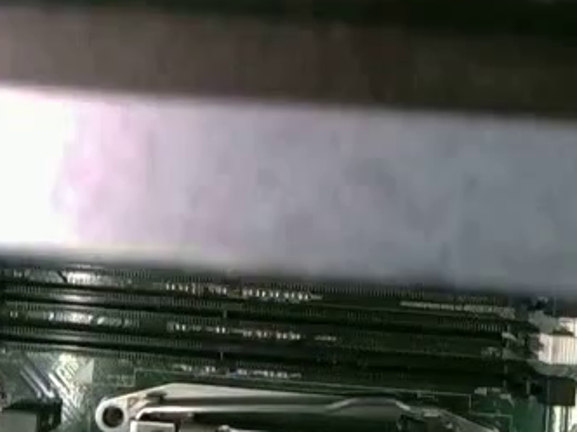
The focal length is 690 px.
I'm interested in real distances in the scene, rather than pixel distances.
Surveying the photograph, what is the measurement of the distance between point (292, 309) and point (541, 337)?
61mm

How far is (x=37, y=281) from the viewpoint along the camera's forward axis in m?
0.182

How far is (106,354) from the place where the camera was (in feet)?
0.596

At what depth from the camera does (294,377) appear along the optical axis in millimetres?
177

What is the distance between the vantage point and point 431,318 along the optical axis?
0.173 metres

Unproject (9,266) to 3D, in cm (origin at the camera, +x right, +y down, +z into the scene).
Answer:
(-7.1, 1.3, 18.1)

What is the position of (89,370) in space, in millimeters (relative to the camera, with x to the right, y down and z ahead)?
(-51, 40, 182)

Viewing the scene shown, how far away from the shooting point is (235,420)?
0.578ft

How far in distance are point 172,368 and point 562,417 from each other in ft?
0.329

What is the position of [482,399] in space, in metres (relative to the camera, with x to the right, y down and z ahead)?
(0.050, 0.047, 0.174)

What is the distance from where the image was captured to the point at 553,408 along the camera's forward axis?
0.171 metres

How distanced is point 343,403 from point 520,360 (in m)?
0.045

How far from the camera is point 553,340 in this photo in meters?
0.155

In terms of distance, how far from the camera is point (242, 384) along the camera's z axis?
0.179 m

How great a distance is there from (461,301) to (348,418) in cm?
4.1

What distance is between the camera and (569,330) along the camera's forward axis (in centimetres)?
16.2
